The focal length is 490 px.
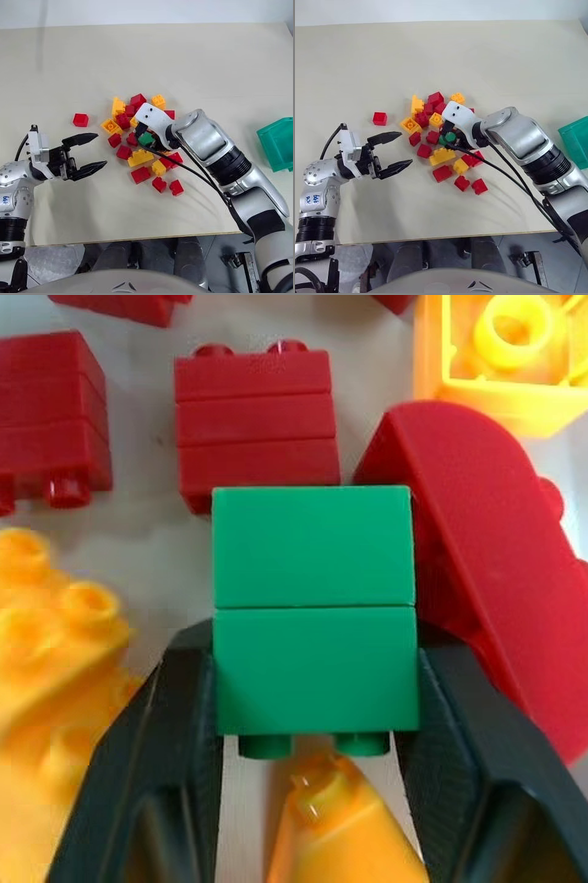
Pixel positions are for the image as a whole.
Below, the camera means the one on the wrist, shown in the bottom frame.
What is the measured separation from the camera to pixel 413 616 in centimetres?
7.6

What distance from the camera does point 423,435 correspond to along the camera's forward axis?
8.6 centimetres

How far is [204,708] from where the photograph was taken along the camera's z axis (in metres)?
0.066

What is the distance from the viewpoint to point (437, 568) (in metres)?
0.089

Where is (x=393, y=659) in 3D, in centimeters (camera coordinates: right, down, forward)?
(1.6, 1.1, 7.6)

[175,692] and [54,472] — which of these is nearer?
[175,692]

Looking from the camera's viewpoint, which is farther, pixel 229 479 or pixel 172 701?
pixel 229 479

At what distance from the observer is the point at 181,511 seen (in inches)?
4.32

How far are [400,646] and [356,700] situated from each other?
1.1 cm

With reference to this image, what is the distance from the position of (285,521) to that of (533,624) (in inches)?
1.80

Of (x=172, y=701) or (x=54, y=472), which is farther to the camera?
(x=54, y=472)

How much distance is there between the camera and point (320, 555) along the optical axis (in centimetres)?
7.7

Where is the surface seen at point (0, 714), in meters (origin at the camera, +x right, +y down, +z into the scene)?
(-0.045, 0.019, 0.072)

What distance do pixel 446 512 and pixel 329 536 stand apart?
0.022 meters

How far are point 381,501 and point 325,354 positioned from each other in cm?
3.8

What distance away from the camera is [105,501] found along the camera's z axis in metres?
0.109

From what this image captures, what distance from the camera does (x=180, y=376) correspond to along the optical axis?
9.6 centimetres
